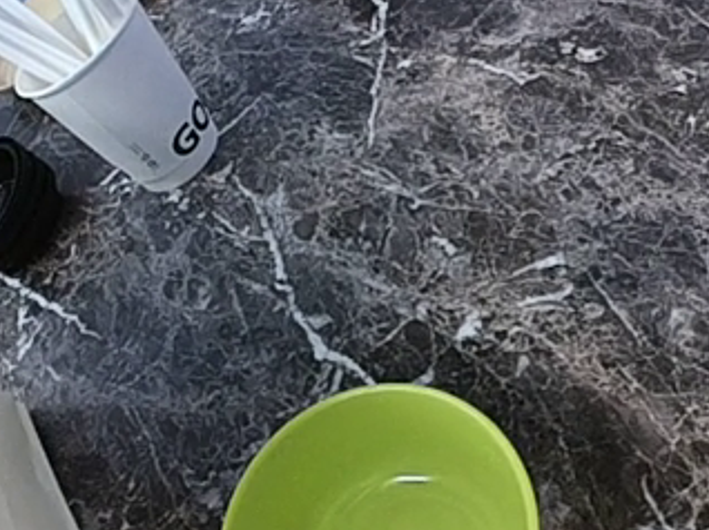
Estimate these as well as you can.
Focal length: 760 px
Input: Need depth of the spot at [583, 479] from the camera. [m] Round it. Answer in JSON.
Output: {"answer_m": 0.26}
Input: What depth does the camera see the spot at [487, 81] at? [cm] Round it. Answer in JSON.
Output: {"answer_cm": 40}
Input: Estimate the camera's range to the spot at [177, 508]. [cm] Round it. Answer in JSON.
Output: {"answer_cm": 34}
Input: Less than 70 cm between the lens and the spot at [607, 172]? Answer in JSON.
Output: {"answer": true}
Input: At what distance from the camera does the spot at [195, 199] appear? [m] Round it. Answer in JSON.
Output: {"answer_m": 0.45}
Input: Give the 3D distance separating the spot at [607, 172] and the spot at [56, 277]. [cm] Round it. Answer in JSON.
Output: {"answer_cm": 34}
